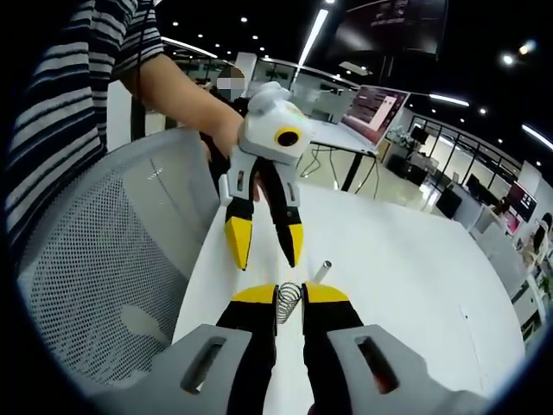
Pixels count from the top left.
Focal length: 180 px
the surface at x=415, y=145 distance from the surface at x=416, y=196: 1.6 m.
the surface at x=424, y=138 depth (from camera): 3.4 m.
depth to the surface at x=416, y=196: 3.3 m.
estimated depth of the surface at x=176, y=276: 0.2 m.
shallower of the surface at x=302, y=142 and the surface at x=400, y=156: The surface at x=302, y=142.
